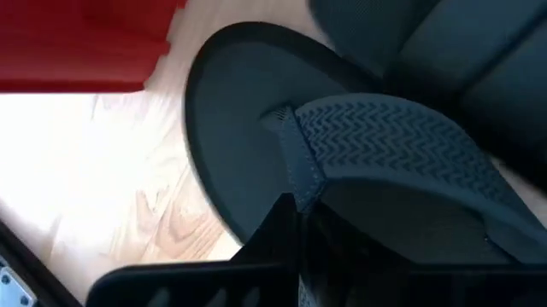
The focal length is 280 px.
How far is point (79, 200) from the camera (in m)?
0.247
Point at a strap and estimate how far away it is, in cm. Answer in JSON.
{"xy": [357, 136], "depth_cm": 9.2}
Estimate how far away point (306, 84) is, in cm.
13.3
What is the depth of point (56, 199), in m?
0.260
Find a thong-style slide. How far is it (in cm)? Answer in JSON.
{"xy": [297, 131], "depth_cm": 10.6}
